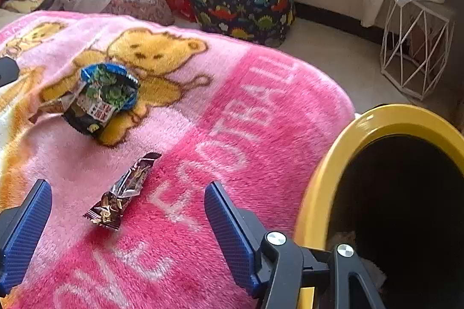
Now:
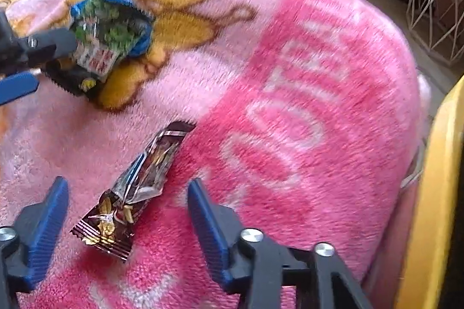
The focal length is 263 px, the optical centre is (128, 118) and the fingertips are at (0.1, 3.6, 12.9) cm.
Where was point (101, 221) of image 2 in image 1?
[102, 210]
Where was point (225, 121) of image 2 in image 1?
[181, 153]
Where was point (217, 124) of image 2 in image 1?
[176, 155]
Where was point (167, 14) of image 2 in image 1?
[149, 79]
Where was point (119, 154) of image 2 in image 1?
[113, 173]
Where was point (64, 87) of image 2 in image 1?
[76, 128]
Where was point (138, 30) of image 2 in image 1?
[128, 93]
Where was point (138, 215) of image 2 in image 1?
[125, 206]
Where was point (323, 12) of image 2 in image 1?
[262, 76]
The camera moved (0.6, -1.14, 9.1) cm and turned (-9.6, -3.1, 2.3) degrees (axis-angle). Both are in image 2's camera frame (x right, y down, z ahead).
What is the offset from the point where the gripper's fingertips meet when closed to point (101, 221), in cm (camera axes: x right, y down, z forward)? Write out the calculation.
Match in image 1: (102, 210)
Lens distortion: small
Without the rotation = (102, 210) rotated by (9.6, 3.1, -2.3) degrees = (120, 163)
Parallax in y = 163 - 221 = -58 px
Pixels from centre = 163 - 118 = 45 px
Depth = (focal length * move down - pixels from centre * move ahead) / parallax = (263 * (-1.14) - 45 * 9.1) / (-58) = (-299.82 - 409.5) / (-58) = -709.32 / (-58) = 12.2 cm
Right of the camera ≈ -1.3 cm
Down from the camera ≈ 5.1 cm
From the fingertips = (right, down, depth) - fingertips = (-1.3, 5.1, 12.2) - (0.1, 3.6, 12.9) = (-1.4, 1.5, -0.7) cm
If I closed now, would that point be between the fingertips? maybe
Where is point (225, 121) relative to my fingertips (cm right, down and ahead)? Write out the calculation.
Match in image 1: (181, 153)
Lens distortion: too large to triangulate
Depth by eye ≈ 14.3 cm
Right of the camera ≈ 5.6 cm
Down from the camera ≈ 0.2 cm
From the fingertips = (right, down, depth) - fingertips = (5.6, 0.2, 14.3) - (0.1, 3.6, 12.9) = (5.5, -3.4, 1.4) cm
If I closed now, would that point be between the fingertips? no
